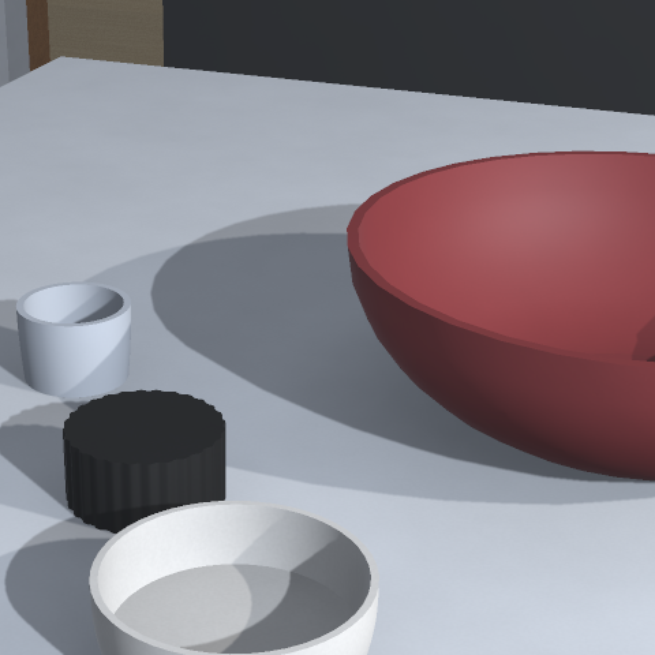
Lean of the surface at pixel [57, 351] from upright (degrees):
3 degrees
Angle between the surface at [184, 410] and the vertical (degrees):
90 degrees
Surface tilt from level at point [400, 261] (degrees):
65 degrees
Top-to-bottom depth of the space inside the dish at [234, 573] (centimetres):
1.4 centimetres
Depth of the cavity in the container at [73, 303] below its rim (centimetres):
1.6 centimetres
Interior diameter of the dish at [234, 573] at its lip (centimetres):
5.5 centimetres
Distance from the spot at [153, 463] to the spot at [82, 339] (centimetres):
7.4 centimetres
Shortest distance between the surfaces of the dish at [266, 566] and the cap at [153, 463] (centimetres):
2.0 centimetres
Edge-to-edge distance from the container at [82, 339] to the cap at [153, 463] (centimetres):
3.6 centimetres
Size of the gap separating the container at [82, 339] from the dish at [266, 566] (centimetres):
9.5 centimetres
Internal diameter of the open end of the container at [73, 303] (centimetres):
2.8 centimetres
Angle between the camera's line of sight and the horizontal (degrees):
24 degrees
